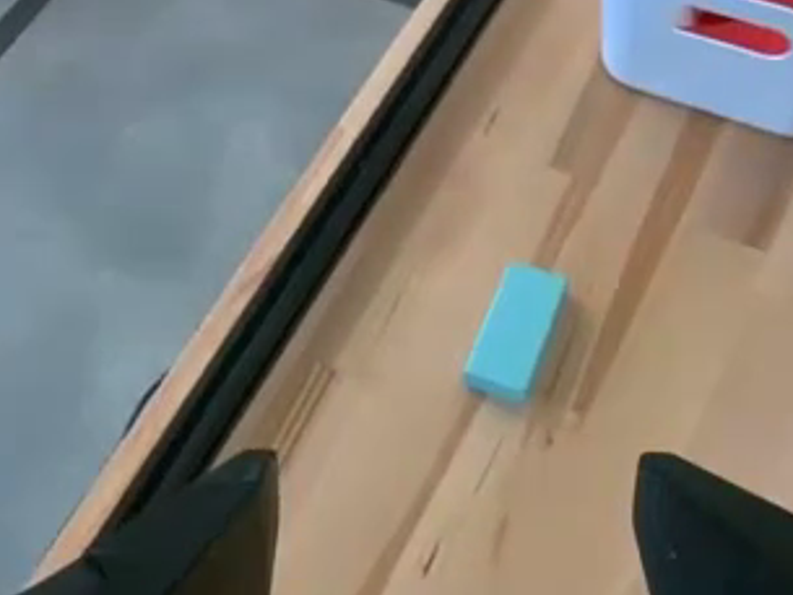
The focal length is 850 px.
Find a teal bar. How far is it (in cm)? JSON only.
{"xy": [518, 333], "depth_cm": 37.6}
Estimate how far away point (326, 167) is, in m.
0.432
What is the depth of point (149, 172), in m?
1.583
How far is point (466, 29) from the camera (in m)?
0.463
